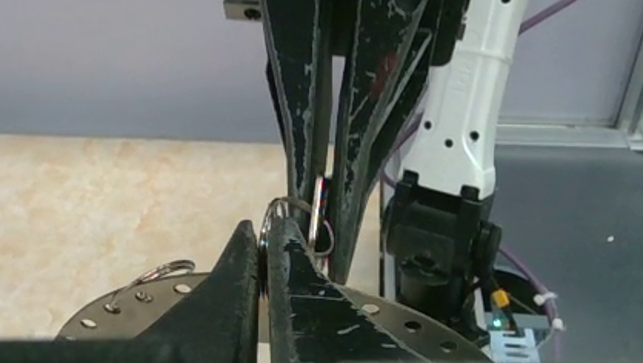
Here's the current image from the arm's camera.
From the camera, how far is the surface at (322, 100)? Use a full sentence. Along the camera's viewing axis, the surface at (322, 100) is 169 mm out.
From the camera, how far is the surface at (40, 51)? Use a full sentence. Along the camera's viewing axis, the surface at (40, 51) is 833 mm out.
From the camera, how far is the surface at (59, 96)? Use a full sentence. Along the camera's viewing axis, the surface at (59, 96) is 875 mm out.
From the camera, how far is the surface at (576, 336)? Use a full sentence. Along the camera's viewing axis, the surface at (576, 336) is 599 mm out.
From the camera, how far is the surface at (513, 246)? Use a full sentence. Along the camera's viewing axis, the surface at (513, 246) is 686 mm out.
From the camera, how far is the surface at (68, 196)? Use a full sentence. Along the camera's viewing axis, the surface at (68, 196) is 748 mm out.
